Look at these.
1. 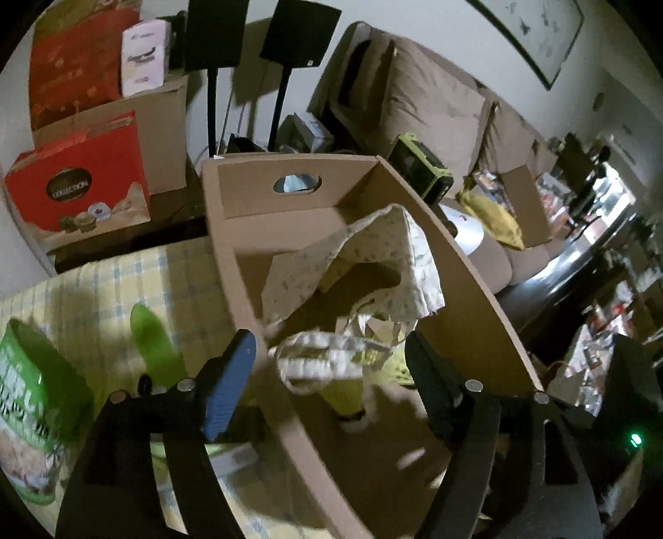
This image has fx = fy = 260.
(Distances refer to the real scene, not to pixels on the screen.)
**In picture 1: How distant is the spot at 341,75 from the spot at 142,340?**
It comes to 963 millimeters.

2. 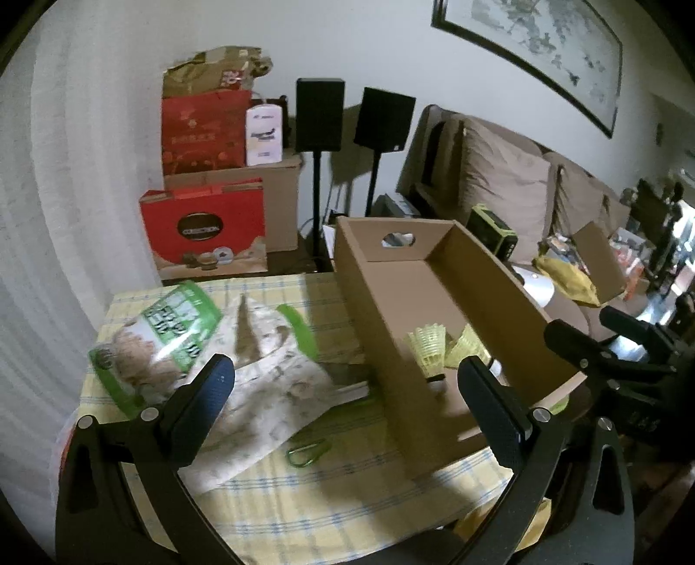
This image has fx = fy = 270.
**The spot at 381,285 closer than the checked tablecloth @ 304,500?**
no

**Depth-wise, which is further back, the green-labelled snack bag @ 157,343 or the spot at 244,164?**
The farther one is the spot at 244,164.

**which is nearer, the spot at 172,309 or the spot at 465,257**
It looks like the spot at 172,309 is nearer.

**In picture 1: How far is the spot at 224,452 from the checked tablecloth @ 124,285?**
Best guess: 195 millimeters.

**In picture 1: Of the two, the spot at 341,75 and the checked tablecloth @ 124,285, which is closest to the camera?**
The checked tablecloth @ 124,285 is closest.

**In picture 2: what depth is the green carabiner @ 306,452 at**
Depth: 222 millimeters.

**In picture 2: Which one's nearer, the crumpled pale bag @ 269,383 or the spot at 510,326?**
The closer one is the crumpled pale bag @ 269,383.

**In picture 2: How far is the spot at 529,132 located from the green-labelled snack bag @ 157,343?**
They're about 1635 millimeters apart.

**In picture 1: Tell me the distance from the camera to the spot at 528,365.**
It's roughly 188 millimeters from the lens.

